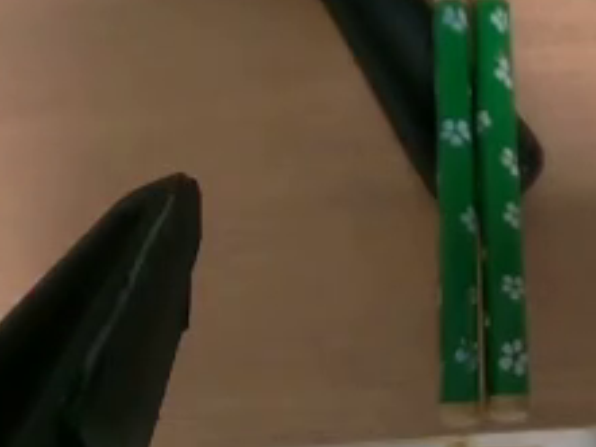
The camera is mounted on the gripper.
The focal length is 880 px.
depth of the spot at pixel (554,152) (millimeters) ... 181
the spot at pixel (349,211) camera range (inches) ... 7.3
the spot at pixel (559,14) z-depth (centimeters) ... 19.0
